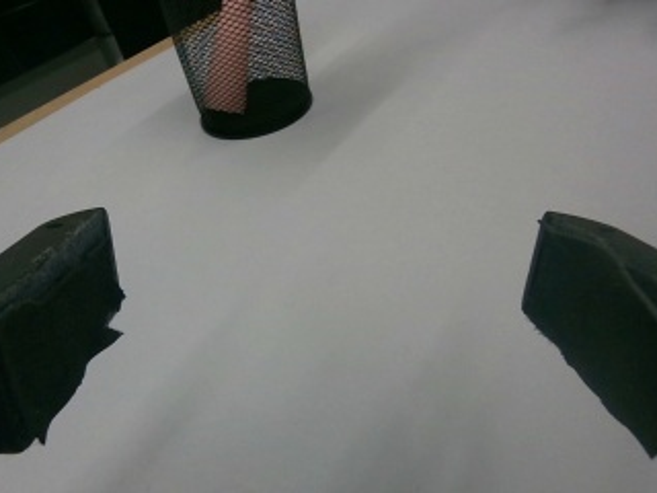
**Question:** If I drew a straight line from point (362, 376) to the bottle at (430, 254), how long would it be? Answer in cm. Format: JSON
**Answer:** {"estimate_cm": null}

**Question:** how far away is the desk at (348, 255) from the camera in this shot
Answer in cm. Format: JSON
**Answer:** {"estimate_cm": 20.4}

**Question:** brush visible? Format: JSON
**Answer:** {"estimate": false}

